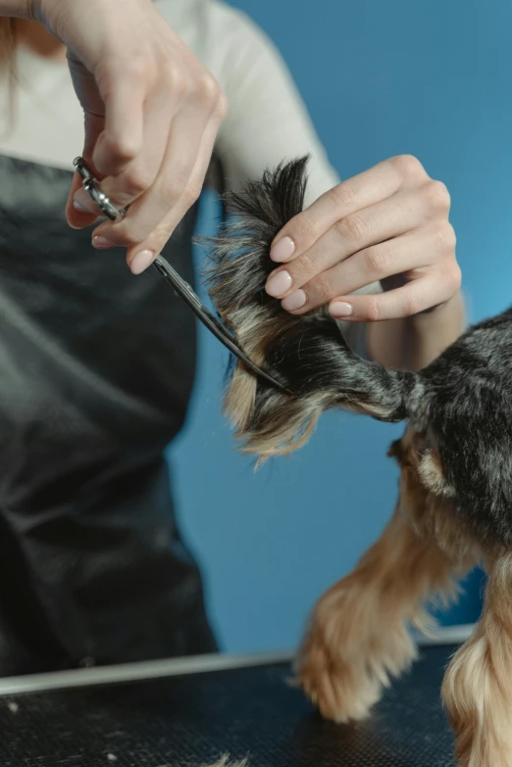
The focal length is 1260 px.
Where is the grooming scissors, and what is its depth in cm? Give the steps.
Location: (173, 278)
Opposite edges: (73, 163), (286, 392)
Size in the image = sqrt((286 - 73)^2 + (392 - 163)^2) = 313 px
Actual size: about 15.5 cm
Depth = focal length * actual size / size in the image = 1260 * 15.5 / 313 = 62.4 cm
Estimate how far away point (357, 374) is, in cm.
68.0
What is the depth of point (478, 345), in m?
0.687
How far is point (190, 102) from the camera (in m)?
0.567
